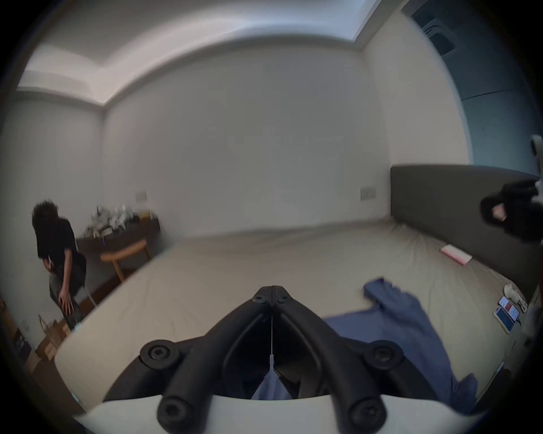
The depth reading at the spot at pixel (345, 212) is 4.3 ft.
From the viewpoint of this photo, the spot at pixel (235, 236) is 4.3 ft away.
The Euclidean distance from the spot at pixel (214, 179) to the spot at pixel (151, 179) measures 2.3 ft.
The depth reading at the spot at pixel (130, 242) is 3.2 ft.
